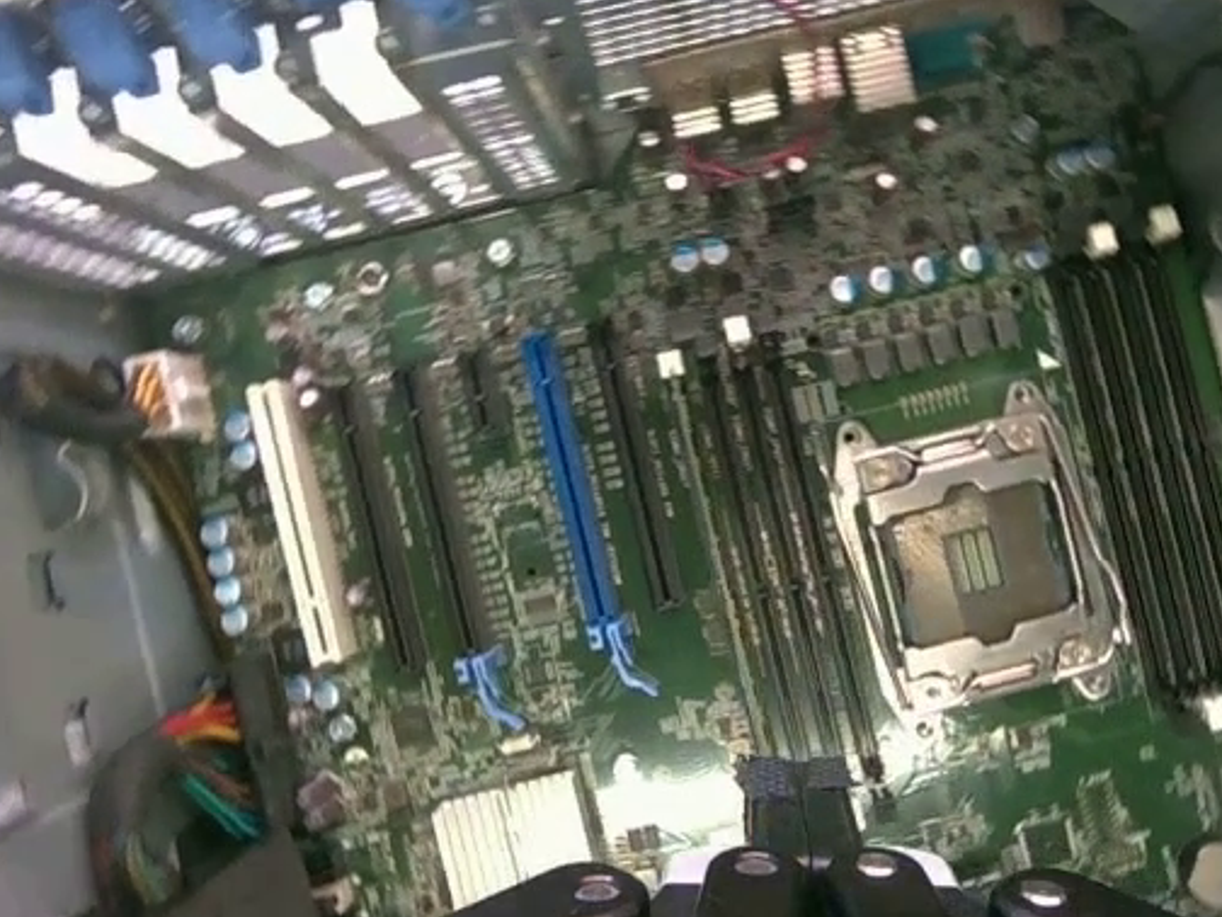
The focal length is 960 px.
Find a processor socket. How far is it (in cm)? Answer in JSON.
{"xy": [988, 588], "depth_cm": 30.0}
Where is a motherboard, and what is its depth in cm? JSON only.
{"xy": [643, 483], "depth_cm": 29.4}
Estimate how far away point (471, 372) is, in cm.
29.3
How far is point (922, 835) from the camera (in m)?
0.30
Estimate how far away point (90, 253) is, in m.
0.25
